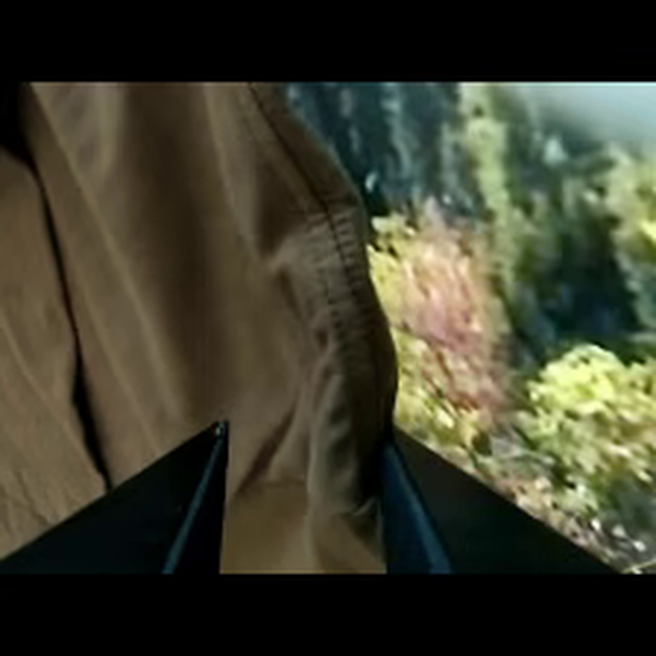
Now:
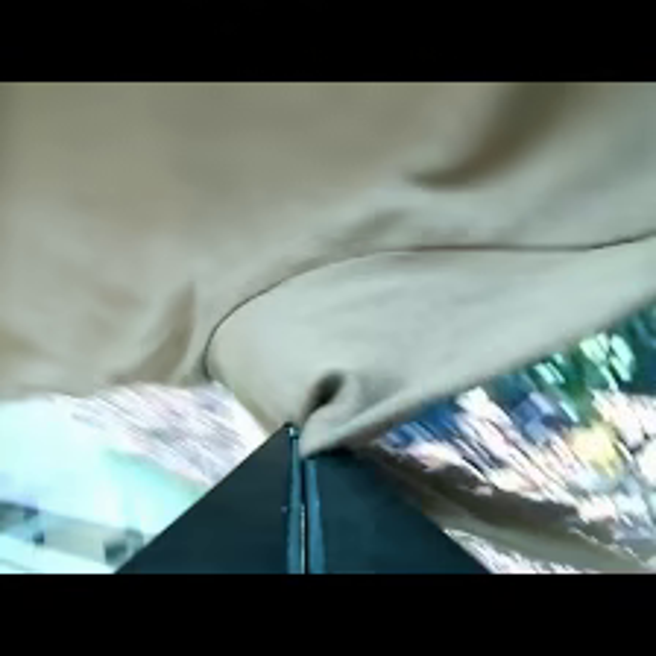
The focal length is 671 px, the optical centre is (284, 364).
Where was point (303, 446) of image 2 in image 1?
moved
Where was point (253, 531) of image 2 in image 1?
on the gripper
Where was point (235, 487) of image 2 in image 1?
on the gripper
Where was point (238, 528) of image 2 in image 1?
on the gripper
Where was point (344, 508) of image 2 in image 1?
on the gripper
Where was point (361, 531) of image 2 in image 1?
on the gripper
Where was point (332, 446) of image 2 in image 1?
on the gripper
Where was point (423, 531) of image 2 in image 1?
on the gripper
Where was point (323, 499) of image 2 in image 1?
on the gripper
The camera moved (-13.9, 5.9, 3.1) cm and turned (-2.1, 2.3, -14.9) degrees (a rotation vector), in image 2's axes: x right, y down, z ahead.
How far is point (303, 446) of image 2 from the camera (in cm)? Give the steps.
Same point in image 1: it moved, so can't triangulate
Depth by eye ~ 14.8 cm
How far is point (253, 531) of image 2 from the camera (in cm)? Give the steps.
Same point in image 1: it moves with the camera, so can't triangulate
Depth by eye ~ 10.9 cm
